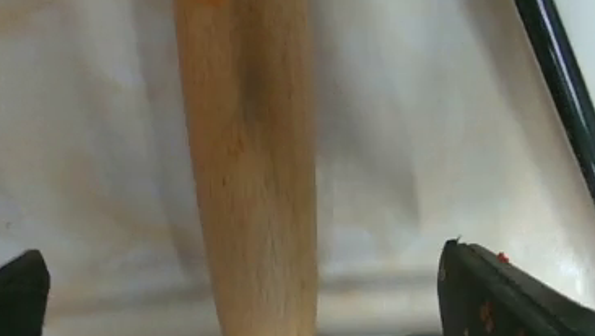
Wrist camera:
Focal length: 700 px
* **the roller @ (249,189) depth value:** 133 millimeters
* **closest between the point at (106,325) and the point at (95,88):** The point at (95,88)
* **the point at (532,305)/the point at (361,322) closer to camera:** The point at (532,305)
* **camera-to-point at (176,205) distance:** 156 millimeters
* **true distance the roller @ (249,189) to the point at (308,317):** 41 millimeters
